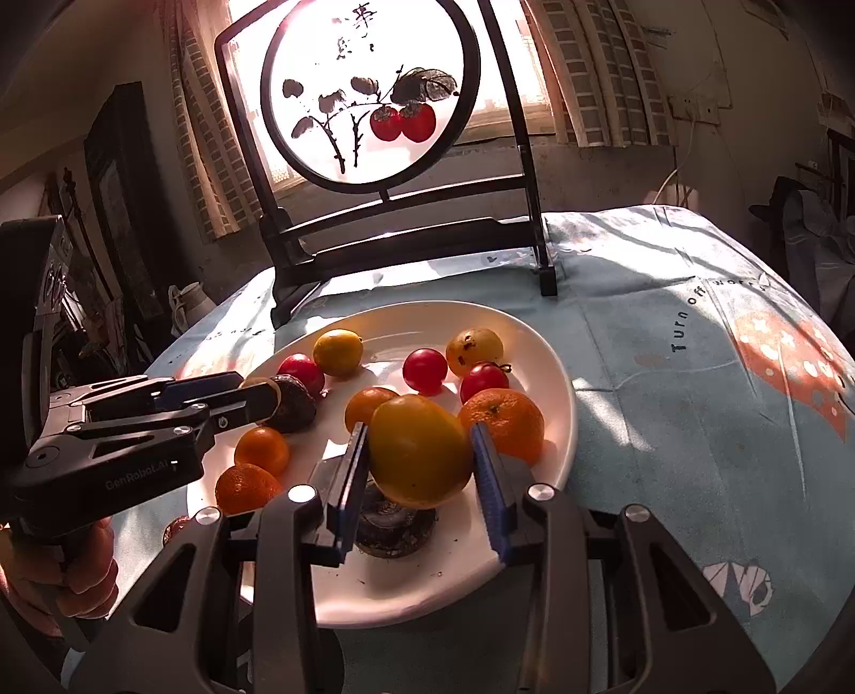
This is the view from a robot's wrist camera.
Query: From where this photo was taken, how far away is the small round red tomato located at <426, 367> (centimetres)? Round it. Spell it out.
Result: twenty-two centimetres
Query: Can I get the width of the yellow fruit located at <336, 353> (centimetres)? Round it. Spell it out.
Result: four centimetres
Query: Please report the distance between the lens and the yellow fruit located at <336, 353>. Use centimetres. Round it. Spell it out.
Result: twenty-six centimetres
Query: How far off is the plate located at <369, 591> from whoever took this picture (centimetres)? Round it. Spell it out.
Result: twelve centimetres
